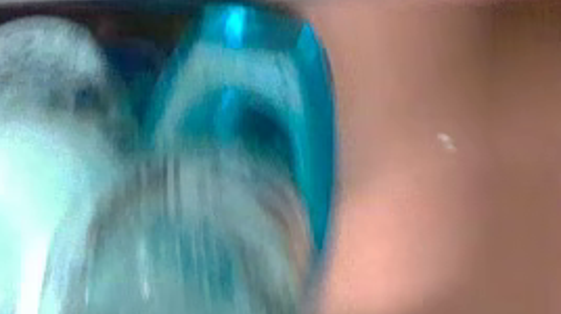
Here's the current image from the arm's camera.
(1) From this vantage point, how far off is the spot at 532,273 in m? Round it.
Solution: 0.26 m
(2) i need the depth for the spot at 369,233
I need it in m. Round it.
Solution: 0.26 m
(3) How far away from the viewer does the spot at 356,304 sit in m? Round it.
Solution: 0.26 m
